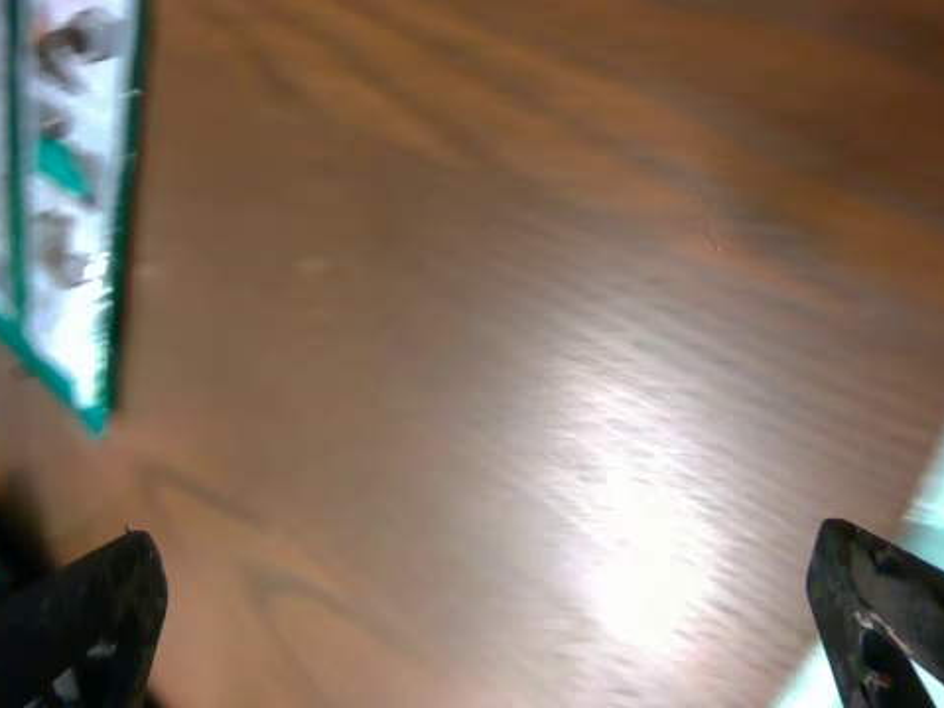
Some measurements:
Q1. Relative to the gripper's current aim, how far over and up or down is the package seen at (67, 77)? A rough figure will do. Use a full sentence.
A1. The lateral and vertical move bringing the gripper in line with the package seen at (67, 77) is 17 centimetres to the left and 6 centimetres up.

Q2. How much more forward travel do the fingers need to be level with the package seen at (67, 77)? A rough figure will do. Use a full sentence.
A2. To be level with the package seen at (67, 77), the gripper must still advance 22 centimetres.

